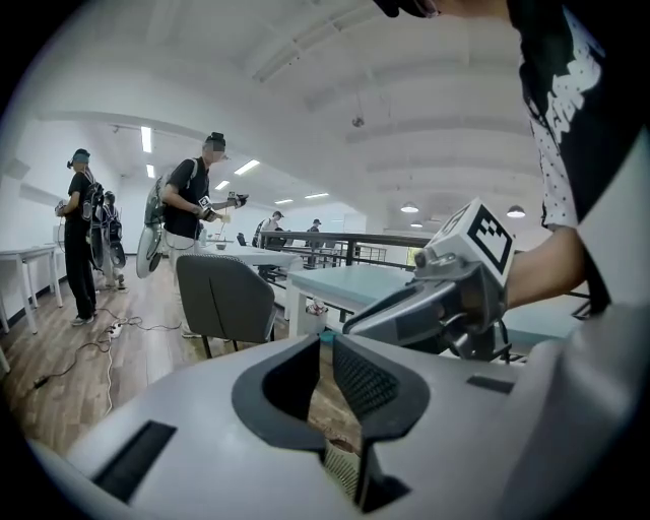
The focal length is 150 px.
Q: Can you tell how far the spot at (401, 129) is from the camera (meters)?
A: 2.886 meters.
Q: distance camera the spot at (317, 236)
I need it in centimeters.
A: 182.9 centimeters.
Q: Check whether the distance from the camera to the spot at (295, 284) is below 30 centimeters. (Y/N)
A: N.
